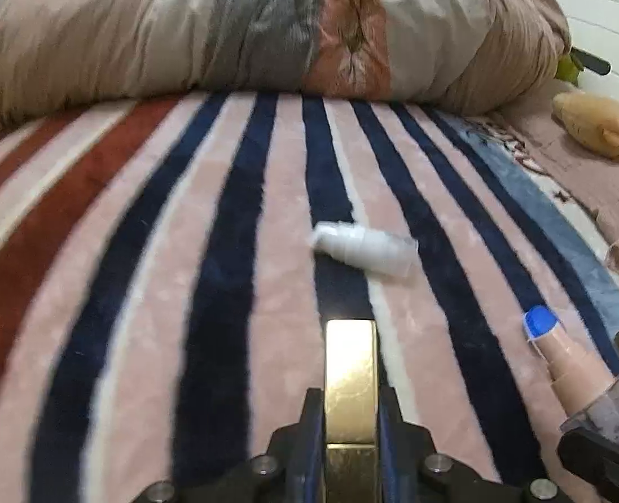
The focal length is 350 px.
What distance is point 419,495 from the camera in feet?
0.200

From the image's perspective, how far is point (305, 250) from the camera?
8.34 inches

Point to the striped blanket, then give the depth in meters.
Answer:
(126, 322), 0.156 meters

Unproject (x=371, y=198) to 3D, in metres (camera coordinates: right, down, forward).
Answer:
(0.049, -0.043, 0.272)

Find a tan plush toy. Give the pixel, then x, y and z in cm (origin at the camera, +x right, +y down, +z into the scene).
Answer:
[617,135], at (41.6, -19.0, 32.2)

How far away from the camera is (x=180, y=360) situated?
0.144 m

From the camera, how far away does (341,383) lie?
0.111m

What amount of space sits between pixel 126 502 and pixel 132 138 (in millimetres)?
346

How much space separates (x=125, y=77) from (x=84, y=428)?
461 millimetres

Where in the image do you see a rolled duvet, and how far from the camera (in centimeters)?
[267, 28], 40.1 centimeters

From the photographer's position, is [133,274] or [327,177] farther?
[327,177]

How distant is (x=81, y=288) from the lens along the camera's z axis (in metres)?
0.168

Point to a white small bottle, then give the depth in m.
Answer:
[366, 249], 0.197 m

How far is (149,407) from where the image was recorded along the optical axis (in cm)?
12.4

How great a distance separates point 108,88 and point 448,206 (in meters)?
0.478

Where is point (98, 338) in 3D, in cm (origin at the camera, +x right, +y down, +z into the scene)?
(-10.7, 3.8, 14.6)

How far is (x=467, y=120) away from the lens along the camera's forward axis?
55.4cm

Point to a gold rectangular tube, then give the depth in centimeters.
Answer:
(352, 423), 10.2 centimeters

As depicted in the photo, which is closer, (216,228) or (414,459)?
(414,459)

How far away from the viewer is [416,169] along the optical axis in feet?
1.104

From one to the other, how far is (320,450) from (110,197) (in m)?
0.245

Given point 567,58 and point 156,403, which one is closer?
point 156,403
